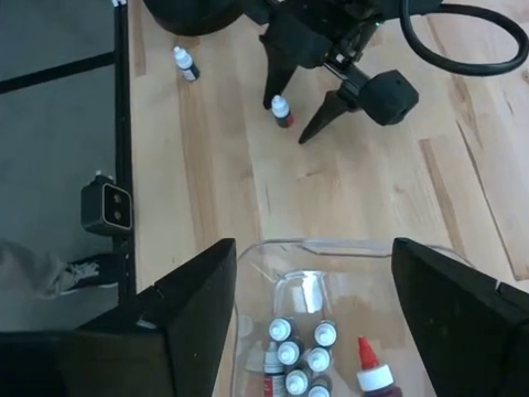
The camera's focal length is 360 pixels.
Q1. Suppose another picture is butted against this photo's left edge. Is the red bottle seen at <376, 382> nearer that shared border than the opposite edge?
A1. no

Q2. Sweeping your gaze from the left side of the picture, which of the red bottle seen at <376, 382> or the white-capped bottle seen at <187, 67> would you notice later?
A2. the red bottle

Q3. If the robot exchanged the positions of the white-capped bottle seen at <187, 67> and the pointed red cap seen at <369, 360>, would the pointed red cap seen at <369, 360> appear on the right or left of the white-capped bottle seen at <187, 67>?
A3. left

